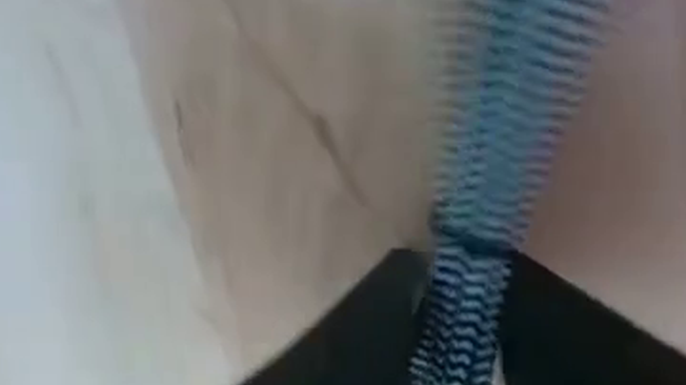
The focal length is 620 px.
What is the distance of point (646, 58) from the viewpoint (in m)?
0.079

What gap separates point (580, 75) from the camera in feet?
0.268

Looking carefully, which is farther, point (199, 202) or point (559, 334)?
point (199, 202)

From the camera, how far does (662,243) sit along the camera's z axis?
8.8cm

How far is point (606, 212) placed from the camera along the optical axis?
87 millimetres

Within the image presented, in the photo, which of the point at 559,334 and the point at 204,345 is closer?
the point at 559,334

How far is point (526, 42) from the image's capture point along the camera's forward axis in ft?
0.269

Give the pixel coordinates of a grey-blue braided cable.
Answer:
(521, 54)

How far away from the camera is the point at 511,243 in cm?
9.0

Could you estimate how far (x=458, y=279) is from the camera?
91 mm

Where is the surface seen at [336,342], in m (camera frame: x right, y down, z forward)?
(-0.001, 0.017, 0.072)

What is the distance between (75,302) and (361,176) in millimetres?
53

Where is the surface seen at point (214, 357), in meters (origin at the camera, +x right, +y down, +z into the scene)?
(-0.021, 0.028, 0.107)

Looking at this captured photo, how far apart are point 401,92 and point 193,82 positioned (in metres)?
0.030

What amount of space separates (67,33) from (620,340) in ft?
0.276

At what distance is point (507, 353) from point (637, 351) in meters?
0.028

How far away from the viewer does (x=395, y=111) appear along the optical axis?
89mm
